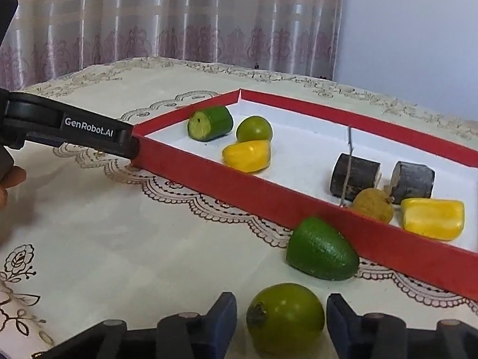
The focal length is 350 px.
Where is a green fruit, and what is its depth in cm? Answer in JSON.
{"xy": [319, 251], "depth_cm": 19.0}
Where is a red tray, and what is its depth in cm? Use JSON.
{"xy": [288, 192], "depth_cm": 21.8}
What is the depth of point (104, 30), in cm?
82.4
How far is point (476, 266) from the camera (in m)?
0.178
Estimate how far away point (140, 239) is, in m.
0.213
